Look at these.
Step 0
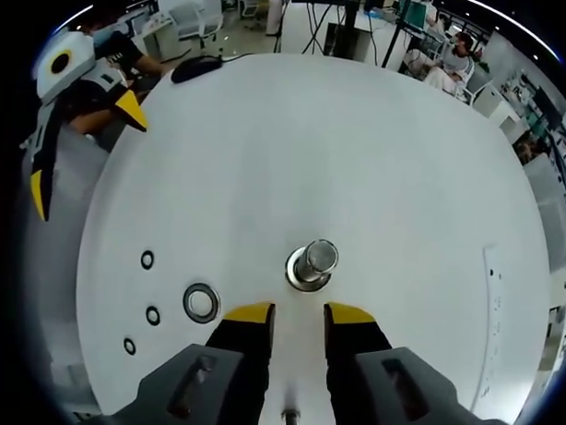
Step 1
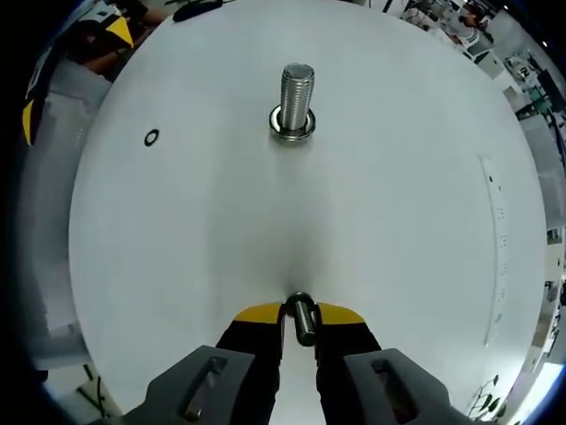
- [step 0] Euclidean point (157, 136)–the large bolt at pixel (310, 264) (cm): 26.9
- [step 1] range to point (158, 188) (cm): 14.1
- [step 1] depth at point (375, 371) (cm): 4.6
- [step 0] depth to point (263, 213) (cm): 17.6
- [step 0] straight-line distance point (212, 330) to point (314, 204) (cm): 14.4
